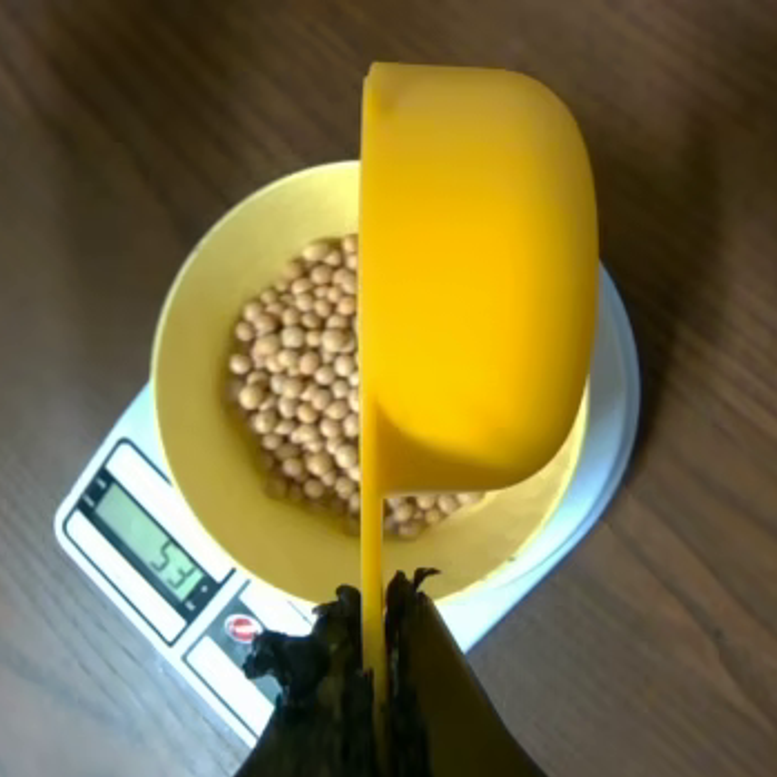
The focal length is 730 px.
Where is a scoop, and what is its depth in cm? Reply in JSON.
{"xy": [479, 241], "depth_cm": 8.5}
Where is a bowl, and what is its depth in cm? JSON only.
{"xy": [290, 544], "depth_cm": 21.4}
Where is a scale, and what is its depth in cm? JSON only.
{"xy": [197, 604], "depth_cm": 27.7}
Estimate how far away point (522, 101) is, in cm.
9.4
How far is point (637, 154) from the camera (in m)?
0.243
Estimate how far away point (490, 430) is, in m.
0.089
